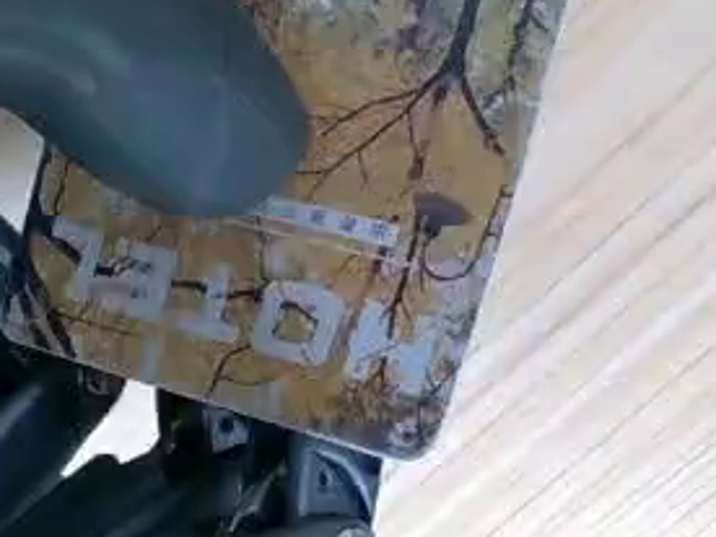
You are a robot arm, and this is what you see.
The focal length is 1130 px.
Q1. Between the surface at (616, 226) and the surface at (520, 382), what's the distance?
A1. 1.2 inches

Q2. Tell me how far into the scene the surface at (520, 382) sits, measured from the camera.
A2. 7.5 inches

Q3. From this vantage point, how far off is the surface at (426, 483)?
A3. 7.8 inches

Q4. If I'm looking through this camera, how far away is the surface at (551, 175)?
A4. 6.7 inches

